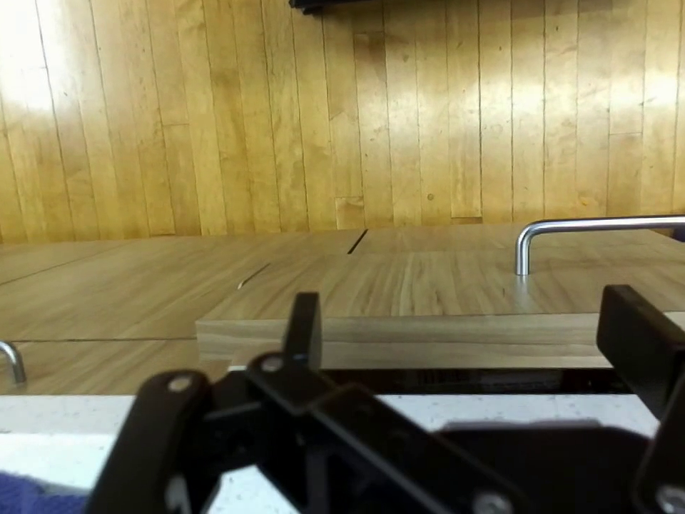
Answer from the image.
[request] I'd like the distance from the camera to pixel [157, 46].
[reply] 104.9 centimeters
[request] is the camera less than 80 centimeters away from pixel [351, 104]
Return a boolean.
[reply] false
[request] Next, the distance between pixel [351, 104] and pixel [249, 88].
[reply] 20.7 centimeters
